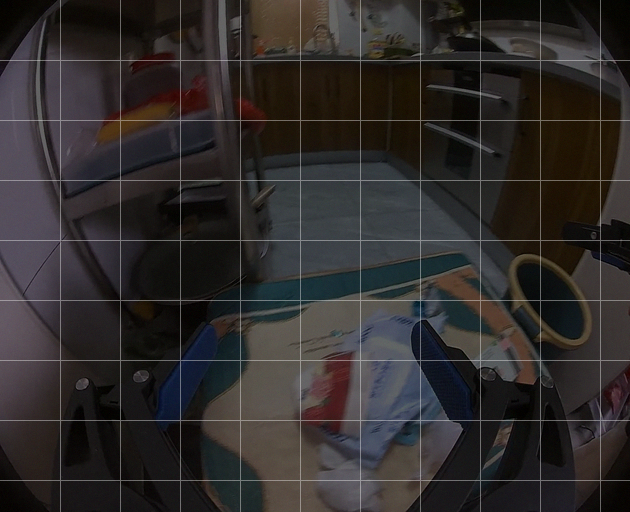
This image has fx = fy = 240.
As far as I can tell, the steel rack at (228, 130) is 0.257 metres from the camera.
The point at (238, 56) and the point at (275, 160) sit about 0.814 metres from each other.
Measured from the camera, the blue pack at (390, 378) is 0.232 metres away.
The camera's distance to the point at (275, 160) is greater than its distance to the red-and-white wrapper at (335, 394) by 1.338 metres.
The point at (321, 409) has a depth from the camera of 0.201 metres.
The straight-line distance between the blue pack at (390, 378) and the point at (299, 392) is 0.099 metres.
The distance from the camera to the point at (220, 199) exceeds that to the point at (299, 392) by 0.412 metres.
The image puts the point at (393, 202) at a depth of 1.149 metres.
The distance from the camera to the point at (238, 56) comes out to 1.114 metres.
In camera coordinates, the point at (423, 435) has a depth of 0.207 metres.
